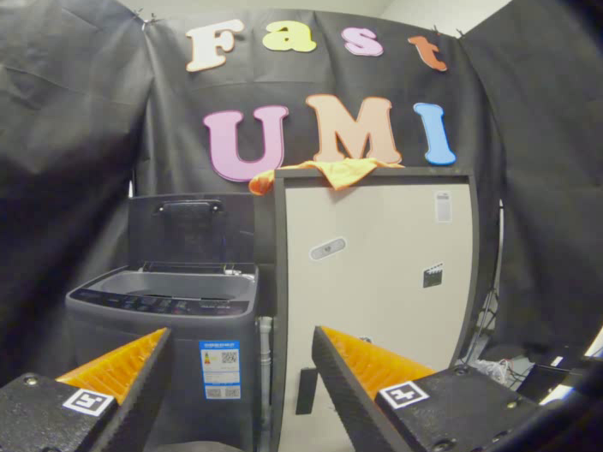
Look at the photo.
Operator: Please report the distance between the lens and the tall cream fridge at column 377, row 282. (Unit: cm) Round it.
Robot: 44
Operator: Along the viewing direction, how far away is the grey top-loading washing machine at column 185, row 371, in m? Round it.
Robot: 0.37
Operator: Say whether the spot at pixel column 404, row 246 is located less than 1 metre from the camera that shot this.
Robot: Yes
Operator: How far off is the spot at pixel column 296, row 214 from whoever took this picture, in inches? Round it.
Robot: 16
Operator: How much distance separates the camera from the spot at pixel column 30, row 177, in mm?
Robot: 359
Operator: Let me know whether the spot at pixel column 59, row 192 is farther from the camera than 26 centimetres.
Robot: Yes
